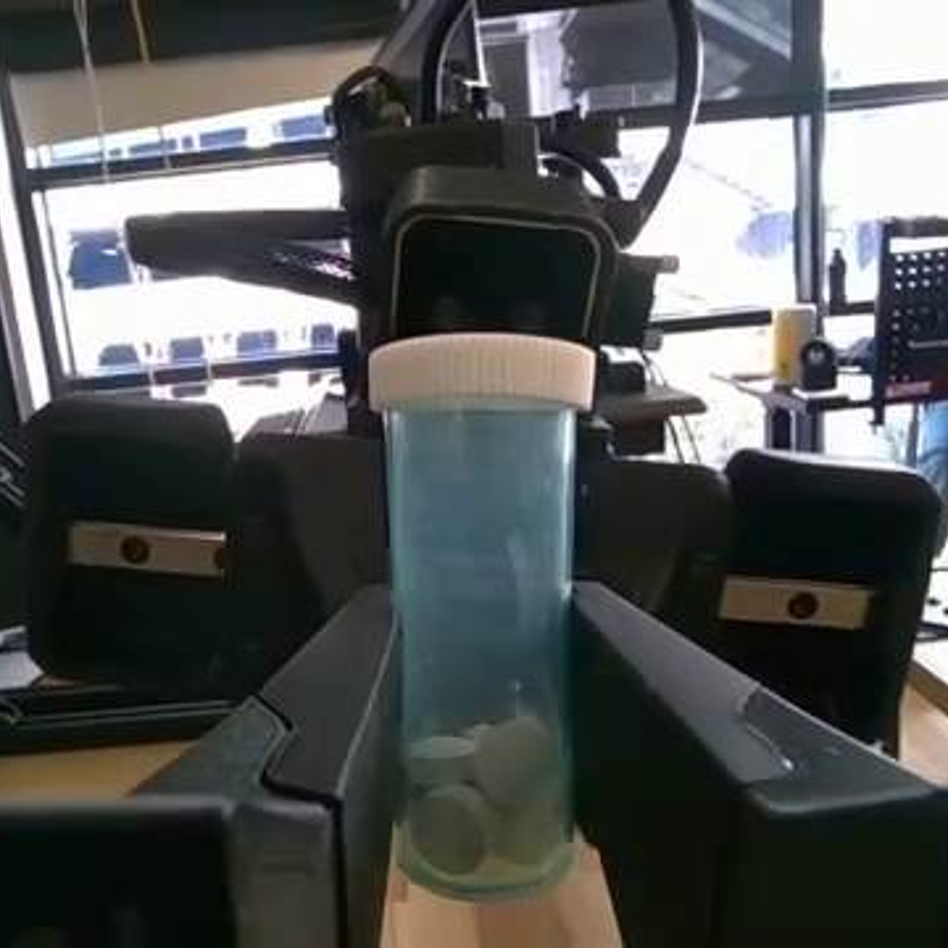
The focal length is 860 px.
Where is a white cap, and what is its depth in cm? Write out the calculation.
Location: (456, 364)
Edges: (369, 372), (593, 372)
Size in pixels = 593 - 369 = 224 px
Actual size ~ 2.6 cm
Distance = focal length * actual size / size in pixels = 860 * 2.6 / 224 = 10.0 cm
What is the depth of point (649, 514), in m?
0.165
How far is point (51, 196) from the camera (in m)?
3.393
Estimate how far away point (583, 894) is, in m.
0.428
